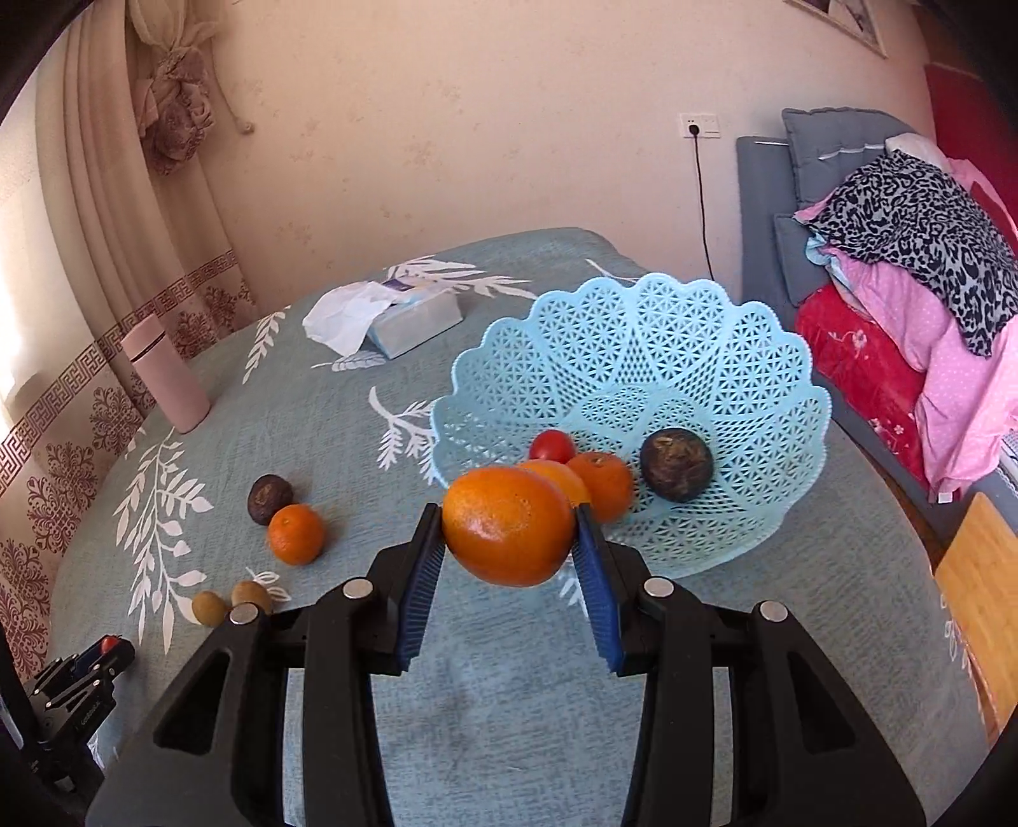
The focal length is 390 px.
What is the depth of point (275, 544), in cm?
20.4
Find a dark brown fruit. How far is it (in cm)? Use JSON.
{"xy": [676, 463], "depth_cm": 18.4}
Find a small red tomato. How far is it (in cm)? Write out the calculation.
Position in the image: (551, 446)
Opposite edges: (531, 443), (577, 449)
Size in pixels = sqrt((577 - 531)**2 + (449 - 443)**2) = 46 px
Actual size ~ 2.6 cm
Distance = focal length * actual size / size in pixels = 390 * 2.6 / 46 = 22.0 cm
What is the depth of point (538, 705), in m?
0.14
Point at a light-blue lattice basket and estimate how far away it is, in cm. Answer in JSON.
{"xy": [669, 344], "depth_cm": 25.5}
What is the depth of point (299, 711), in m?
0.14
